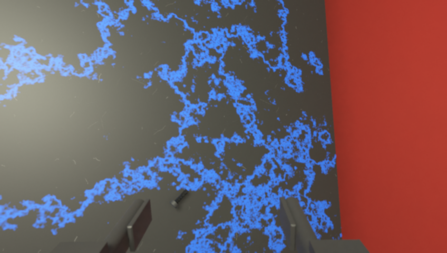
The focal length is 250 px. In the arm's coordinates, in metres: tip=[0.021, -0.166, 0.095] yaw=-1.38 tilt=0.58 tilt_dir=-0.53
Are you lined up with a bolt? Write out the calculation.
Bolt: at (178, 199)
Spot straight below the gripper: (167, 194)
Gap right in the picture ~ 0.011 m
Gap up in the picture ~ -0.005 m
Picture right, in the arm's axes = (cos(yaw), sin(yaw)) = (cos(-1.38), sin(-1.38)) = (0.190, -0.982)
Picture up, in the arm's axes = (-sin(yaw), cos(yaw)) = (0.982, 0.190)
Move = gap right * picture right + gap up * picture up = 0.011 * (0.190, -0.982) + (-0.005) * (0.982, 0.190) = (-0.003, -0.012) m
New position = tip + move = (0.021, -0.166) + (-0.003, -0.012) = (0.018, -0.178) m
Length of the move = sqrt((-0.003)**2 + (-0.012)**2) = 0.012 m
Lined up (within 0.02 m)? 0.012 < 0.02, so yes
